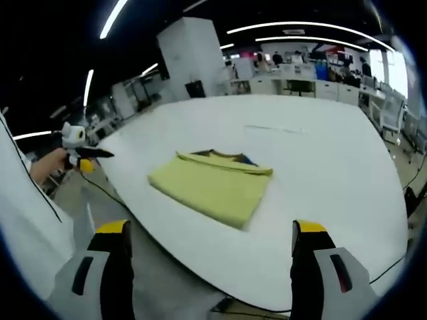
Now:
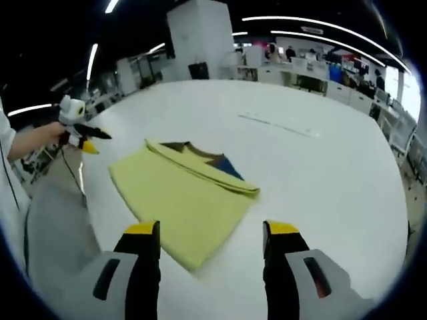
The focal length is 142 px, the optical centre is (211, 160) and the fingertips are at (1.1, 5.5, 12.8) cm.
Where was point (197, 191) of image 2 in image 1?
[231, 178]
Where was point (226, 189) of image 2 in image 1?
[250, 174]
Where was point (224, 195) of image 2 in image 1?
[250, 178]
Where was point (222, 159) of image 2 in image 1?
[242, 156]
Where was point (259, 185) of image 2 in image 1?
[272, 167]
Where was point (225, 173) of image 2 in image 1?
[247, 164]
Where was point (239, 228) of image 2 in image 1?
[265, 197]
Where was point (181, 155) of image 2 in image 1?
[210, 158]
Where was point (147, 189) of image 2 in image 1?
[190, 184]
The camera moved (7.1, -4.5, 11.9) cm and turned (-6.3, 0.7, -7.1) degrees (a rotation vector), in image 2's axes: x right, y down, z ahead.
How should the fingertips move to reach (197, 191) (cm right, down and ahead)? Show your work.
Match in image 1: (231, 178)
Lens distortion: small
With the camera's turn undone = (231, 178) rotated by (6.3, -0.7, 7.1) degrees = (228, 165)
Disparity in x = 228 - 197 = 31 px
Pixels from centre = 228 - 211 = 17 px
Depth = (focal length · move right - pixels from centre · move ahead) / disparity = (142 · 7.1 - 17 · 11.9) / 31 = (1008.2 - 202.3) / 31 = 805.9 / 31 = 26.0 cm
Right of the camera = (x - centre x) · depth / focal length = (197 - 211) · 26.0 / 142 = -2.6 cm
Down from the camera = (y - centre y) · depth / focal length = (191 - 160) · 26.0 / 142 = 5.7 cm
From the fingertips = (right, down, depth) - fingertips = (-2.6, 5.7, 26.0) - (1.1, 5.5, 12.8) = (-3.7, 0.2, 13.2) cm
If I closed now, would that point be between the fingertips? no
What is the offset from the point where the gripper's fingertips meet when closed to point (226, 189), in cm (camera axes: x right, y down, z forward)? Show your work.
Match in image 1: (250, 174)
Lens distortion: small
With the camera's turn undone = (250, 174) rotated by (6.3, -0.7, 7.1) degrees = (247, 163)
Disparity in y = 163 - 189 = -26 px
Pixels from centre = 163 - 160 = 3 px
Depth = (focal length · move down - pixels from centre · move ahead) / disparity = (142 · (-4.5) - 3 · 11.9) / (-26) = (-639 - 35.7) / (-26) = -674.7 / (-26) = 26.0 cm
Right of the camera ≈ 2.9 cm
Down from the camera ≈ 5.5 cm
From the fingertips = (right, down, depth) - fingertips = (2.9, 5.5, 26.0) - (1.1, 5.5, 12.8) = (1.8, 0.0, 13.2) cm
If I closed now, would that point be between the fingertips? no
